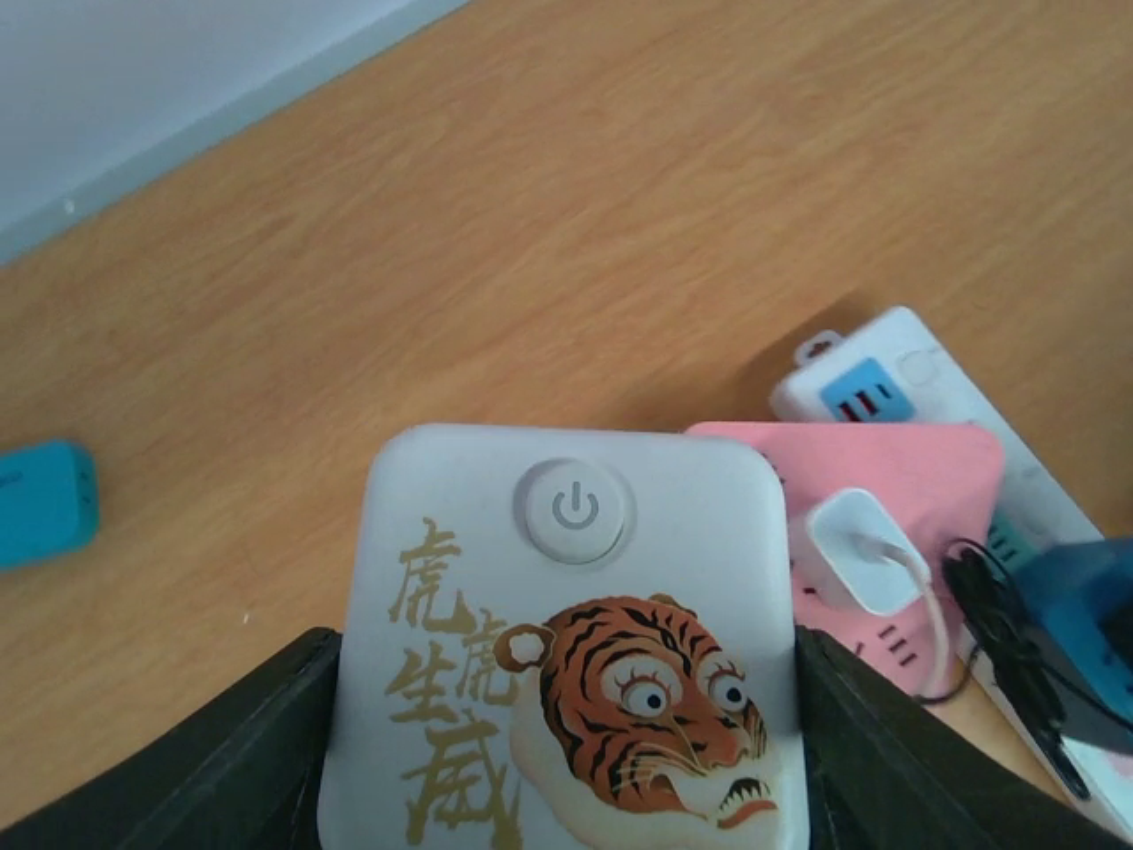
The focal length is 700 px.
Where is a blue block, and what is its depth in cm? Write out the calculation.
Position in the image: (48, 486)
Edge pixels: (49, 441), (49, 556)
Apparent size = 556 − 441 = 115 px
Real size ≈ 5.7 cm
Depth = focal length × real size ÷ apparent size = 700 × 5.7 ÷ 115 = 34.7 cm
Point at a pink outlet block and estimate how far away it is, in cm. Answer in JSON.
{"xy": [933, 477], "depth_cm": 28.4}
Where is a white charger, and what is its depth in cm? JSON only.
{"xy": [852, 549], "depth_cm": 23.9}
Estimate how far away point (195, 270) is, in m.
0.381
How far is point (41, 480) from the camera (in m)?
0.336
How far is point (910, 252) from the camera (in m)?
0.375
